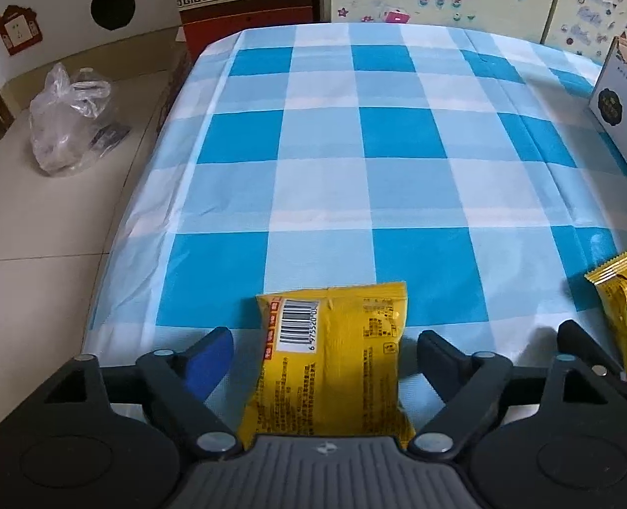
How long would a straight line from the blue-and-white checked tablecloth located at (386, 167) to the spot at (264, 290) be, in metres? Answer: It comes to 0.105 m.
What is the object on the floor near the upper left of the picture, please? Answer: A translucent plastic bag
distance camera the blue-and-white checked tablecloth located at (386, 167)
[metres] Answer: The depth is 0.215 m.
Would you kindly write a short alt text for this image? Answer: A black gripper reaches toward a yellow packet on a checked tabletop covering.
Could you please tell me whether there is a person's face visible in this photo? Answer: No, there isn't.
The spot at (360, 122) — depth, in metres? Answer: 0.239 m, roughly.
